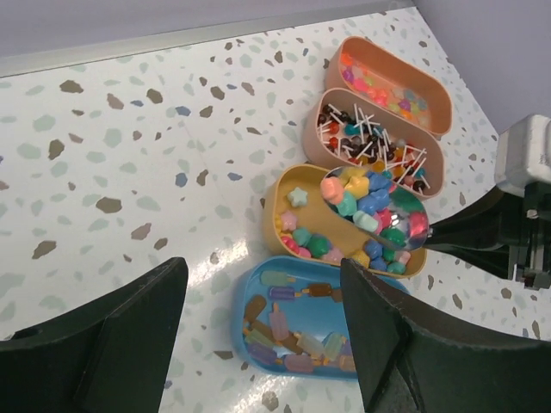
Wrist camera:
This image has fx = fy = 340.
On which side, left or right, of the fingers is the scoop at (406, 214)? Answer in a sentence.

The scoop at (406, 214) lies to the gripper's right.

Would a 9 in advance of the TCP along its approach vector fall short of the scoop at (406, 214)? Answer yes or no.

No.

